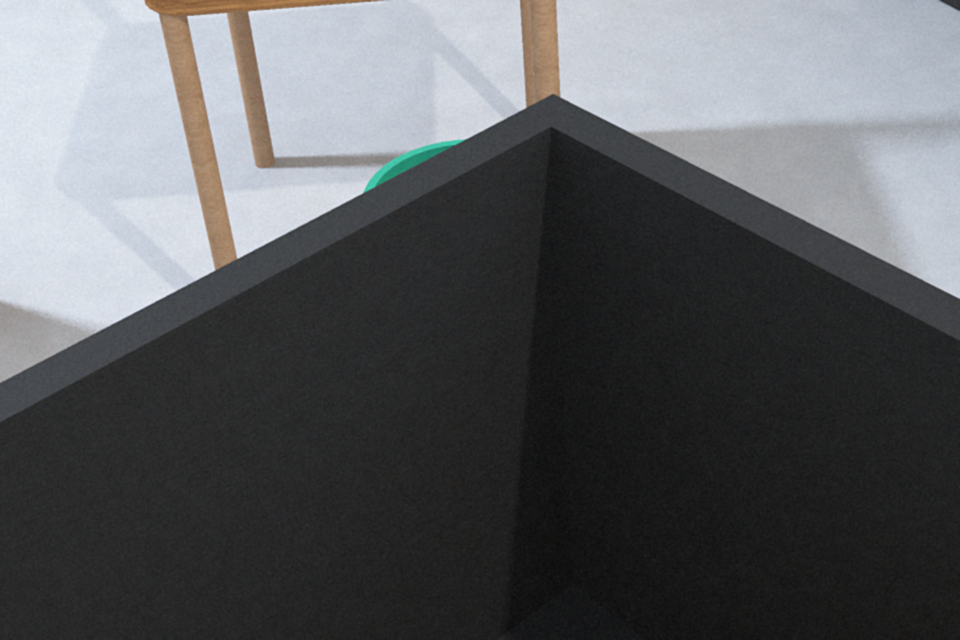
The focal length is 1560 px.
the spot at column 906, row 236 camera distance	192.4 centimeters.
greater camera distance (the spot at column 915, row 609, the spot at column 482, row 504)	The spot at column 482, row 504.
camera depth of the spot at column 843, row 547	37.0 centimeters.
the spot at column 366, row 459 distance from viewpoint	39.2 centimeters.
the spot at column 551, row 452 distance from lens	44.6 centimeters.
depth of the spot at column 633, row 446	42.2 centimeters.
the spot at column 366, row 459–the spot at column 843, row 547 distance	11.9 centimeters.
